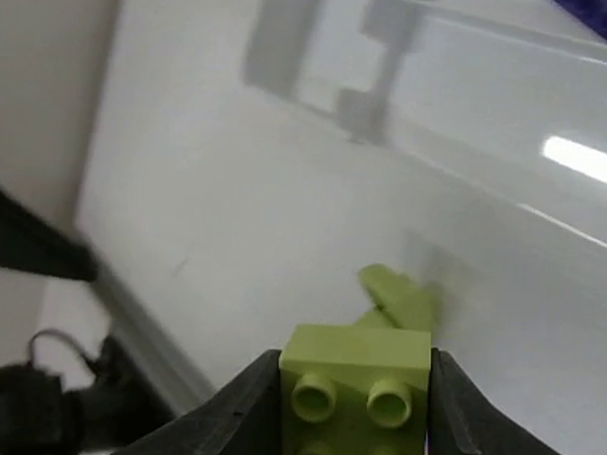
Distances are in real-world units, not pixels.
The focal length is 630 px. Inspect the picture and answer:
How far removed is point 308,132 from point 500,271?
0.636 feet

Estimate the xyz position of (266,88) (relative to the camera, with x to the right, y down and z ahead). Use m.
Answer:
(-0.024, -0.096, 0.455)

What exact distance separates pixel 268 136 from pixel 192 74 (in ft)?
0.47

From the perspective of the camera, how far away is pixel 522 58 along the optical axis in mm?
321

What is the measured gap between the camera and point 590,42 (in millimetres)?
288

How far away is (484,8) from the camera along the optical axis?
343mm

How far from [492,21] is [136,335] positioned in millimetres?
464

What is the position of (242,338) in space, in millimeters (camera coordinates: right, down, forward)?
(-47, 89, 503)

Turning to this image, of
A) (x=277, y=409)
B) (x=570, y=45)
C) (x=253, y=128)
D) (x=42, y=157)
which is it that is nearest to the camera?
(x=277, y=409)

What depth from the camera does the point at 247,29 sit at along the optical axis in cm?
53.6

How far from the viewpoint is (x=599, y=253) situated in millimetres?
278

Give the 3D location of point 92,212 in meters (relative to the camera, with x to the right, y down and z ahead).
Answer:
(-0.242, -0.016, 0.763)

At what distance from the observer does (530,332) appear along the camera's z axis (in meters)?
0.30

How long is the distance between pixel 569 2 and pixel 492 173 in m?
0.09

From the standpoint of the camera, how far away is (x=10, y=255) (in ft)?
0.84

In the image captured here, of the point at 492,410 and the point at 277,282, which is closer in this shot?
the point at 492,410

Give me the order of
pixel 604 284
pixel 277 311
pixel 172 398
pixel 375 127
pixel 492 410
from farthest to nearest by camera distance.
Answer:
pixel 172 398 → pixel 277 311 → pixel 375 127 → pixel 604 284 → pixel 492 410

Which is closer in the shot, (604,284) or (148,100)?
(604,284)

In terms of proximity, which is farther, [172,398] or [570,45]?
[172,398]

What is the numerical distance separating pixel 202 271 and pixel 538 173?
0.33m

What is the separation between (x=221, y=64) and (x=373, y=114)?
0.21 metres

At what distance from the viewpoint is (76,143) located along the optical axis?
0.79 meters

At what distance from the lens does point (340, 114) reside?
378 millimetres
